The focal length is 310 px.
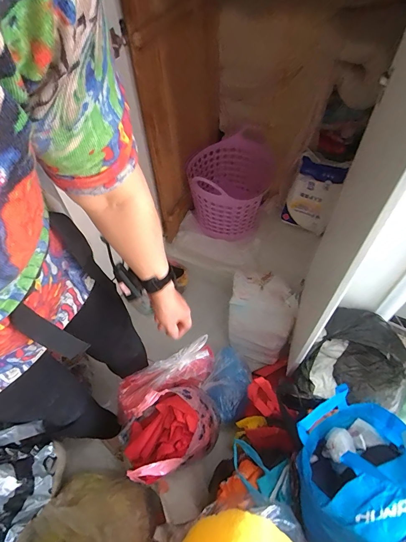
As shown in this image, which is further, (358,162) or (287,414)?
(358,162)

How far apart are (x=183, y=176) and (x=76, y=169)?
1086 millimetres

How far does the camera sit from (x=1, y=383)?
0.520 m

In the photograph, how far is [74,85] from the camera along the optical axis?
204mm

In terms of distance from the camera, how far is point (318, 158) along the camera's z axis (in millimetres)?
1438

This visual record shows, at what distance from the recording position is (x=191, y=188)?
1.343 metres

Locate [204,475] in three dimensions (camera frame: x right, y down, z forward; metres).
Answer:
(0.006, 0.666, 1.003)

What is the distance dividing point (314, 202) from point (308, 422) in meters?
1.028

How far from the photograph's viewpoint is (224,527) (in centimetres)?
55.4

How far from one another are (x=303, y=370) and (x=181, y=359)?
406mm

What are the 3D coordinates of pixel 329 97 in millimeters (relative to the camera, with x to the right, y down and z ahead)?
(554, -756, 1343)

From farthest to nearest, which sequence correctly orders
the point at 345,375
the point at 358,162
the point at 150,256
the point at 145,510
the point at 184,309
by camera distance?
the point at 358,162 → the point at 345,375 → the point at 145,510 → the point at 184,309 → the point at 150,256

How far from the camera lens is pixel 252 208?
1348 millimetres

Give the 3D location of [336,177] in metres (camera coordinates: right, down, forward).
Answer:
(0.590, -0.416, 1.362)

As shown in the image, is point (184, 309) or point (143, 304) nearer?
point (184, 309)

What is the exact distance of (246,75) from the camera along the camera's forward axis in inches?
55.39

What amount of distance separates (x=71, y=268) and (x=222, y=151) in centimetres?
116.9

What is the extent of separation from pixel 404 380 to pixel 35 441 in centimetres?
103.0

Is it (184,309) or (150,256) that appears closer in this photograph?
(150,256)

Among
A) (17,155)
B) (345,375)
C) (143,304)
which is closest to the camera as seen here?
(17,155)

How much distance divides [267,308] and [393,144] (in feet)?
2.239

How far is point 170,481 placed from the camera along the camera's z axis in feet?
3.132

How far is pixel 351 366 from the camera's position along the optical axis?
1037 mm
